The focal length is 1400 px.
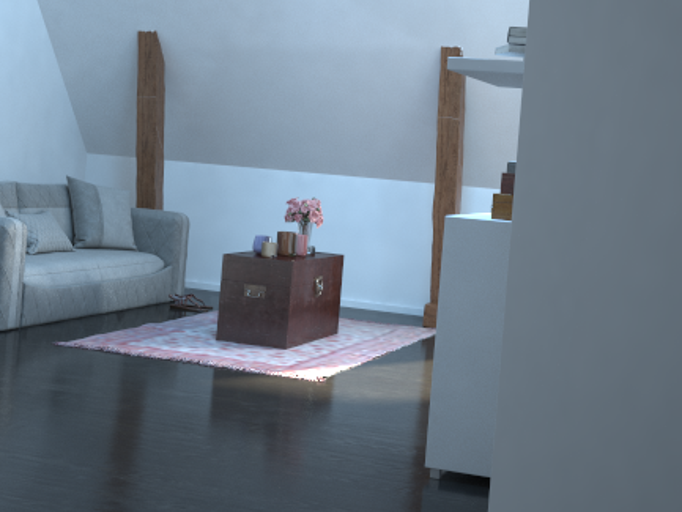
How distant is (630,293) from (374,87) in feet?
23.5

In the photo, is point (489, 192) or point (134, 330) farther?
point (489, 192)

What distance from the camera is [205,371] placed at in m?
6.86

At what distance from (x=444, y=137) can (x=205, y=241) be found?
2269 mm

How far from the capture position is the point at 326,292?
27.5 feet

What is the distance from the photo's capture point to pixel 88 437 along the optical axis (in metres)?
5.15

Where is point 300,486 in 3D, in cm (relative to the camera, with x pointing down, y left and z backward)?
(76, 14, -470)

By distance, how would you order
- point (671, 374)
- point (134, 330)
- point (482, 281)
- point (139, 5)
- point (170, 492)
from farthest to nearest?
point (139, 5) → point (134, 330) → point (482, 281) → point (170, 492) → point (671, 374)

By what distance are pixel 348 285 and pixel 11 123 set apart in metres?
2.69

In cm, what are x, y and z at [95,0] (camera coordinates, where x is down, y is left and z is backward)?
(-181, 174, -974)

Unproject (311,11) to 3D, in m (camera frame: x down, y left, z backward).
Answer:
(-1.64, 0.20, -9.26)

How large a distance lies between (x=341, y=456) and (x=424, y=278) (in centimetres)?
492

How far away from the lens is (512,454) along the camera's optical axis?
283 centimetres

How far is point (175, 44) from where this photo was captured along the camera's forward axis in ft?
32.2

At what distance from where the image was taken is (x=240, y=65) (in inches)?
385

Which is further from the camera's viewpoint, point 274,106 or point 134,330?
point 274,106

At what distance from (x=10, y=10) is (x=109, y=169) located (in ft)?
5.53

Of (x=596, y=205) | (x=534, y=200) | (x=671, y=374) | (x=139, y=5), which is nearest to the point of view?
(x=671, y=374)

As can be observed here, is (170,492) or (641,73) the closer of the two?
(641,73)

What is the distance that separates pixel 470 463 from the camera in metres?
4.94

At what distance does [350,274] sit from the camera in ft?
33.6

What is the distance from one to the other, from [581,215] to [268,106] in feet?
24.4

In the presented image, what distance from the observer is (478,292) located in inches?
193
